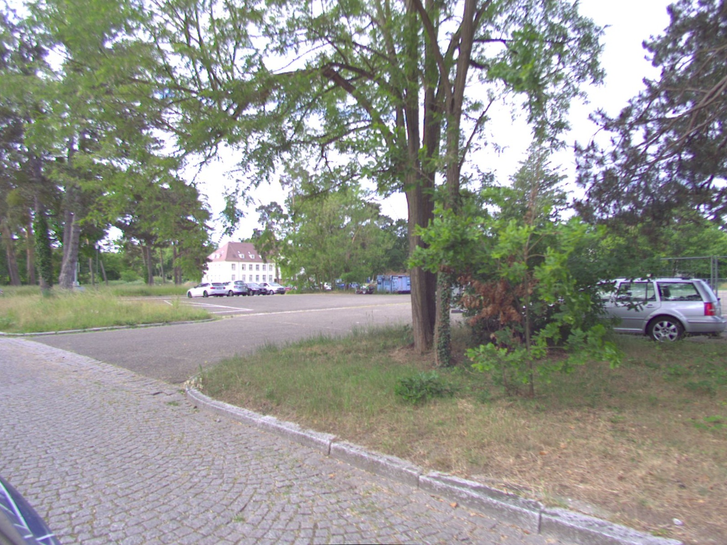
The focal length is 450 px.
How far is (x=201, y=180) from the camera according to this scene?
24.4 feet

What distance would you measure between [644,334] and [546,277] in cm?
731

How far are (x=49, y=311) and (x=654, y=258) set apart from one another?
784 inches

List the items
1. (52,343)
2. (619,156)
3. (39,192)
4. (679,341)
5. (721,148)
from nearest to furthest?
(619,156) < (721,148) < (679,341) < (52,343) < (39,192)

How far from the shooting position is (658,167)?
752 cm

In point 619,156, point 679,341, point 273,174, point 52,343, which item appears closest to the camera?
point 273,174

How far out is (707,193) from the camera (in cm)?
787

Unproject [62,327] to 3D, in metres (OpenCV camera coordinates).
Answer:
(-9.57, 1.70, 14.51)

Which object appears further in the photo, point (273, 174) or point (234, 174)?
point (234, 174)

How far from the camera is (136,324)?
1592 cm

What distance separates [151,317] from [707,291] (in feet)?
54.9

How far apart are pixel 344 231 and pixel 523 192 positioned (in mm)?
41803

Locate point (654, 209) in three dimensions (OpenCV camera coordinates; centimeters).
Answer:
(472, -99, 729)

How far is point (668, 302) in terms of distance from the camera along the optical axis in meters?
9.58

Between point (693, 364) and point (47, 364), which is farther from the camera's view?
point (47, 364)

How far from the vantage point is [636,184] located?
757 centimetres

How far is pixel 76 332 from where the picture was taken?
14379 mm

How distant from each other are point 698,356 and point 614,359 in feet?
5.75

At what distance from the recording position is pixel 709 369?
6392mm

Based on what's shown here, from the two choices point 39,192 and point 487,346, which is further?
point 39,192

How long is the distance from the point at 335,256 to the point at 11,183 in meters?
23.6

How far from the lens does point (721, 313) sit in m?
9.22

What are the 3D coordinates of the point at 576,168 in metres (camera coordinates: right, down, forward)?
(3.35, -1.59, 7.08)
